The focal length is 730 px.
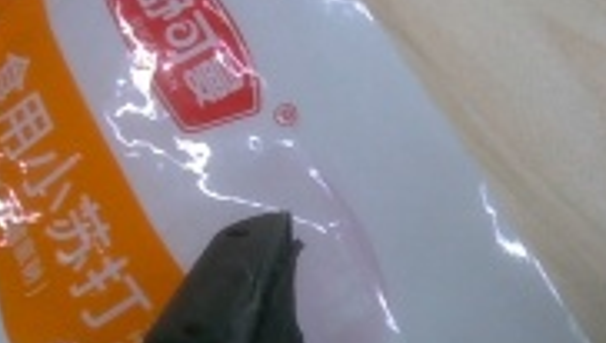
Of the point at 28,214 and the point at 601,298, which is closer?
the point at 601,298

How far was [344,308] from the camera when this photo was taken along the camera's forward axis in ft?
0.488

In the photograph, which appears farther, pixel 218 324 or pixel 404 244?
pixel 404 244

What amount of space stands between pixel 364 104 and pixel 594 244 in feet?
0.185

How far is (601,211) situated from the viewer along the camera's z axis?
0.134 metres

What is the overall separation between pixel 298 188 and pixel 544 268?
0.053 meters

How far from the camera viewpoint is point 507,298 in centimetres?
13.7

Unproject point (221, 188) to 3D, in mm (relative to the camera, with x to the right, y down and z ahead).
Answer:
(-16, 4, 154)

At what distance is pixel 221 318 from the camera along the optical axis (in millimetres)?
75

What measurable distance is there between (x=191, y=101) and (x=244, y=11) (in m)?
0.024

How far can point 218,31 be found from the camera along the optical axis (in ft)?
0.536

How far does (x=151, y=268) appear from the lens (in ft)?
0.493

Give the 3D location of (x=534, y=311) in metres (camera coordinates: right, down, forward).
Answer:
(0.045, 0.027, 0.134)

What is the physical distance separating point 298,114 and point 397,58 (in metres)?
0.025

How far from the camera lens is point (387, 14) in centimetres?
16.1

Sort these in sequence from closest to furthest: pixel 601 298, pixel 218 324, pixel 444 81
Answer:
pixel 218 324
pixel 601 298
pixel 444 81

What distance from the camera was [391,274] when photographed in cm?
14.7

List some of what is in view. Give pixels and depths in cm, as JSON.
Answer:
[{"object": "pouch", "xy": [191, 151], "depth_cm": 15.7}]
